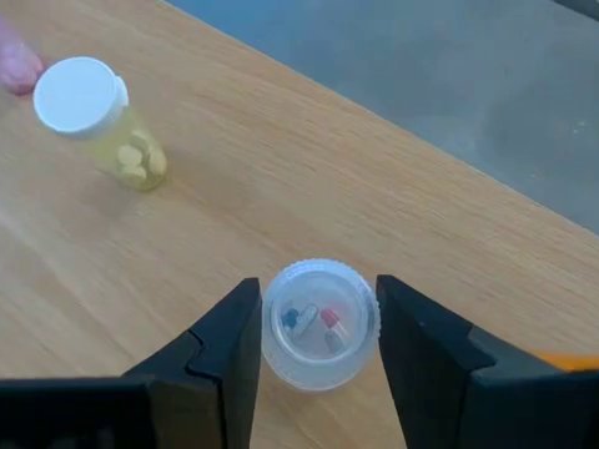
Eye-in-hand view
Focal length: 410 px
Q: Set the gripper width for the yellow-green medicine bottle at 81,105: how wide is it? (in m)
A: The width across the yellow-green medicine bottle at 81,105 works out to 0.022 metres.
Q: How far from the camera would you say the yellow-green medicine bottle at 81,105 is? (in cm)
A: The camera is separated from the yellow-green medicine bottle at 81,105 by 12.3 centimetres.
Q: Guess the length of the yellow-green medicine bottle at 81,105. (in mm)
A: End to end, the yellow-green medicine bottle at 81,105 spans about 61 millimetres.
